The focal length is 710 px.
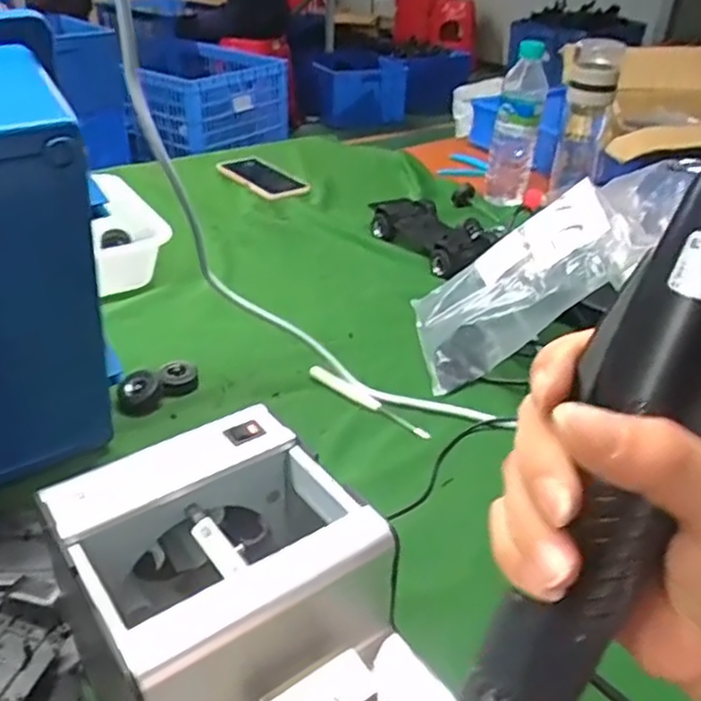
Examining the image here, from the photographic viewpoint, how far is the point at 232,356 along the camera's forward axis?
0.72 meters

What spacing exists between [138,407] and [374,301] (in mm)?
299

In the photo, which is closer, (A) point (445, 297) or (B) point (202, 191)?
(A) point (445, 297)

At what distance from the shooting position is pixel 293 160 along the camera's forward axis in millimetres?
1192

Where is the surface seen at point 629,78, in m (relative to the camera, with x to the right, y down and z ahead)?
(0.634, -0.620, 1.607)

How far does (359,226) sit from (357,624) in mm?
709

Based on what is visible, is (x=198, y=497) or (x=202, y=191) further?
(x=202, y=191)

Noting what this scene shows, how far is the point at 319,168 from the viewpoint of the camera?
46.27 inches

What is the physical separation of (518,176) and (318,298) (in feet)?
1.41

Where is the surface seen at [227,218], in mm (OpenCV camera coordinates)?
(-169, -181, 970)

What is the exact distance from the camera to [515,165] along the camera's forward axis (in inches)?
41.35

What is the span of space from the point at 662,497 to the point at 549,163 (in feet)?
3.35

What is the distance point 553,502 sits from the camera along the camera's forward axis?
0.644ft

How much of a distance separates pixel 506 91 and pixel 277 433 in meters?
0.83

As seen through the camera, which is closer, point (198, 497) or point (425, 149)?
point (198, 497)

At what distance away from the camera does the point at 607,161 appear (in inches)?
41.36

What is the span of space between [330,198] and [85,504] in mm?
830

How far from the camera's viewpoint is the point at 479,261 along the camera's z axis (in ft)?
2.36

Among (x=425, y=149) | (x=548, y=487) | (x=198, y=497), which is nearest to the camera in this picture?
(x=548, y=487)

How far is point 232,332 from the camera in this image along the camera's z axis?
2.364 feet

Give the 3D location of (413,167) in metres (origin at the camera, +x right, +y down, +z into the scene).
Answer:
(0.105, -0.304, 1.173)

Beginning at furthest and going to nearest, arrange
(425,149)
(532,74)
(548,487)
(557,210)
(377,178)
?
(425,149) > (377,178) > (532,74) > (557,210) > (548,487)

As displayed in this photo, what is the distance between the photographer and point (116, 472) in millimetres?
347
